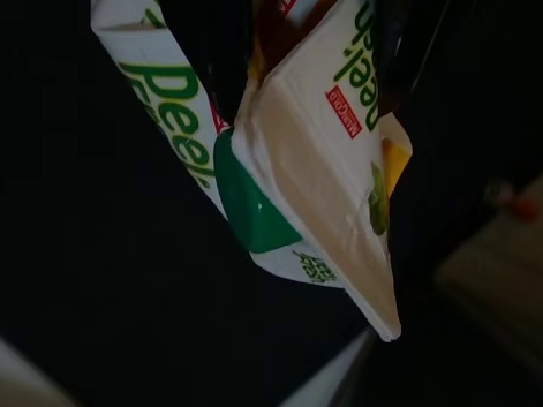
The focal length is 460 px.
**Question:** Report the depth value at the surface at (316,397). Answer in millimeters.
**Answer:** It's roughly 785mm from the lens.

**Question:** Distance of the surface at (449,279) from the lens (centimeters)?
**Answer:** About 77.1cm.

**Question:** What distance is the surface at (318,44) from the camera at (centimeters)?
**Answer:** Looks like 8.2cm.

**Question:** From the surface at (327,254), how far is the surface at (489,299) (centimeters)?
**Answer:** Around 80.5cm.

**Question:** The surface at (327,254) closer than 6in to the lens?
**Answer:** yes

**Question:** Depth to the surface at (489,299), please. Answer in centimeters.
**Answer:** Around 79.1cm.

